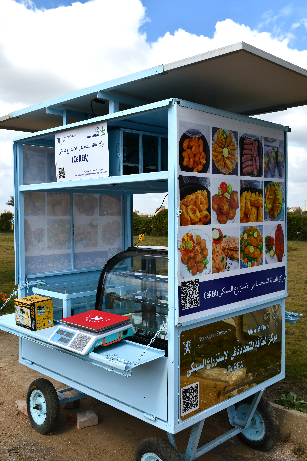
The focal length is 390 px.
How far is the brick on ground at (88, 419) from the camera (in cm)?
441.8
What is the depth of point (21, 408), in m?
4.77
